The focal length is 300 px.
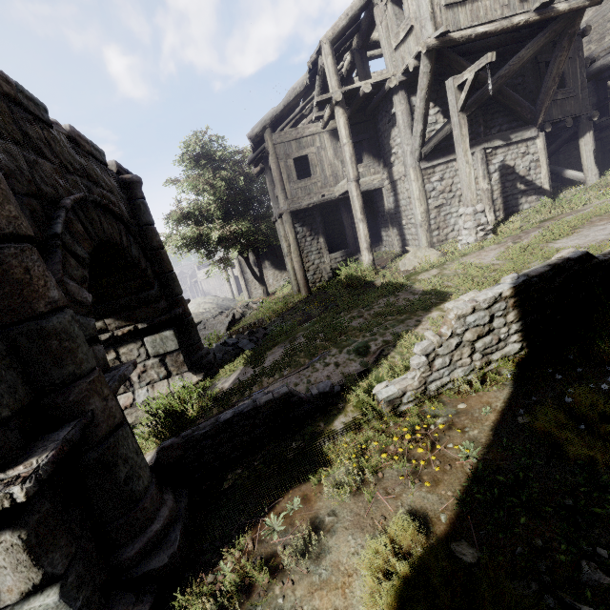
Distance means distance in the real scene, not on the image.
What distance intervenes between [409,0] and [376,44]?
4.23 m

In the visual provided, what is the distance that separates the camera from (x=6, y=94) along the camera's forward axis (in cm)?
356

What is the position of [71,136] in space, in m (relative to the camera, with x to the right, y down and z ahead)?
(-3.95, -2.85, 5.17)

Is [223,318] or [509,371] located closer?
[509,371]

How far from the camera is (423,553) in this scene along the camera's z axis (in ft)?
7.18

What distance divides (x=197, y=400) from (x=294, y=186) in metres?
10.2

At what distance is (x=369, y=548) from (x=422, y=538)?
42 centimetres

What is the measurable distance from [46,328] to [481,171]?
1334 cm

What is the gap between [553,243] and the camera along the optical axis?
258 inches

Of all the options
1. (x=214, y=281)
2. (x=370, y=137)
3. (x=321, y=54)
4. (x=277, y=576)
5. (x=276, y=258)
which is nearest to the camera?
(x=277, y=576)

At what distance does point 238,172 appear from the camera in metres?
21.4

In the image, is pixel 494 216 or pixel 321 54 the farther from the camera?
pixel 494 216

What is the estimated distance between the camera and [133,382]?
7496 millimetres

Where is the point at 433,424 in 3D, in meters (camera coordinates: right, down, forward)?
(1.45, 1.35, 3.45)

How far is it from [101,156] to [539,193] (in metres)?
14.4

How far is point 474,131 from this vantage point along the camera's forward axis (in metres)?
11.1

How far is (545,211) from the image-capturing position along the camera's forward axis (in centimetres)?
968

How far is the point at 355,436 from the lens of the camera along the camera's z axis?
379cm

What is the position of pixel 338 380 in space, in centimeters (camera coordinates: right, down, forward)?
(52, 117, 470)

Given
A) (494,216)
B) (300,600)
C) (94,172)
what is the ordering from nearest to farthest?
(300,600), (94,172), (494,216)

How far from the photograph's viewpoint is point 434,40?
8398 mm

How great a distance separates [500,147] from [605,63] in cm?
631

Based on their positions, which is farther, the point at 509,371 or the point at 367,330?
the point at 367,330
